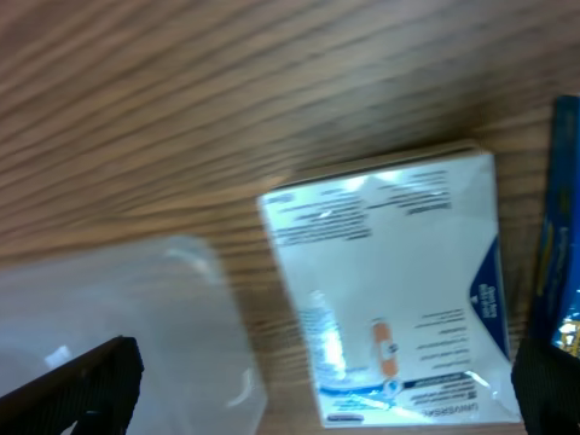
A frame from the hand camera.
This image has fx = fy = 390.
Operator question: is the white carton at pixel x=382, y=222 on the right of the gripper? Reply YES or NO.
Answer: YES
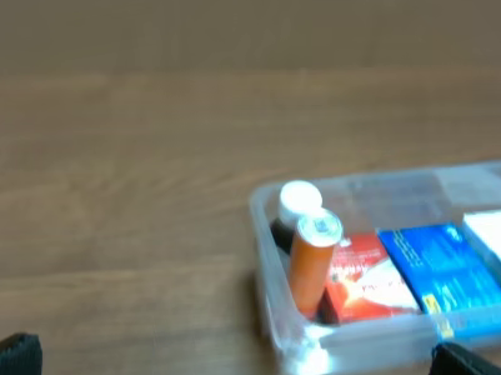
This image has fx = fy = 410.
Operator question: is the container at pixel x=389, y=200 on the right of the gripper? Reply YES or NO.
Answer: YES
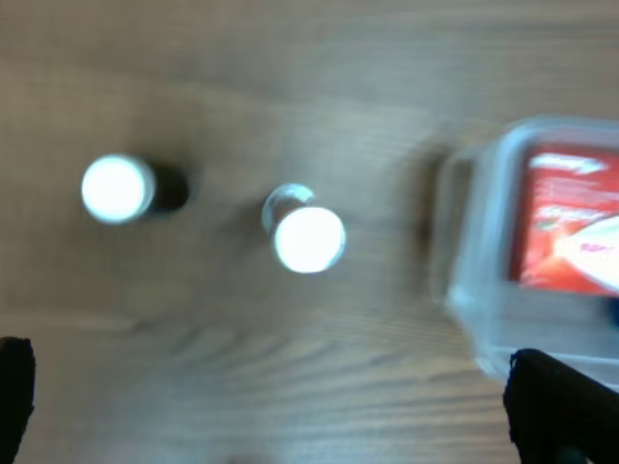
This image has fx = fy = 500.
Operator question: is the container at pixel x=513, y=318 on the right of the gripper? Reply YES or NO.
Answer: YES
